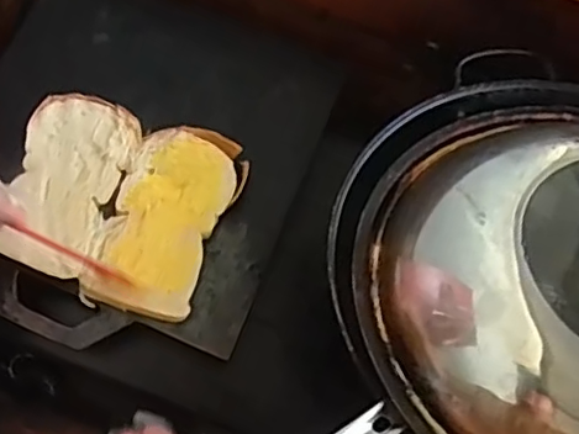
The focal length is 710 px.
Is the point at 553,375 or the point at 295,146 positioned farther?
the point at 295,146

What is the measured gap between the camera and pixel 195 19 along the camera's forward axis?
2.200 feet

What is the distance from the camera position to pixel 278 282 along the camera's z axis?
29.27 inches

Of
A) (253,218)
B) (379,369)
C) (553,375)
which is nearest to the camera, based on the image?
(379,369)

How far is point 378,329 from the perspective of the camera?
47.5 centimetres

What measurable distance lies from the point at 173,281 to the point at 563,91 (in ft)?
1.099

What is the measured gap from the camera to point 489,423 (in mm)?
494

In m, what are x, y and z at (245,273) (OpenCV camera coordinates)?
(-0.037, 0.045, 0.573)

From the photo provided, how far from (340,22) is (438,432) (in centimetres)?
39.6

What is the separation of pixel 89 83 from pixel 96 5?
8.0cm

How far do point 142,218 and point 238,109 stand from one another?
0.460 ft

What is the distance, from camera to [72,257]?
1.751 feet

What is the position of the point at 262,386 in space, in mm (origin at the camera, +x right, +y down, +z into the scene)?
(-31, 180, 752)

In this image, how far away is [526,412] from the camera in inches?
19.37

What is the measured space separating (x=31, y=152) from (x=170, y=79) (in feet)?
0.488

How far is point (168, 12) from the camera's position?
66.4cm

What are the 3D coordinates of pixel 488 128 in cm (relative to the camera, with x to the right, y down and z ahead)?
(14.8, -6.8, 58.2)

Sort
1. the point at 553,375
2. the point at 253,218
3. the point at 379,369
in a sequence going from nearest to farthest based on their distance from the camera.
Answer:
the point at 379,369
the point at 553,375
the point at 253,218

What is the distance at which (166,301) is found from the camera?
0.534 m

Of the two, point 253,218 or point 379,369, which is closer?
point 379,369

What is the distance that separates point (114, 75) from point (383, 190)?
26.6 cm

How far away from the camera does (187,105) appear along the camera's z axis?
63.2cm

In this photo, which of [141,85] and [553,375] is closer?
[553,375]
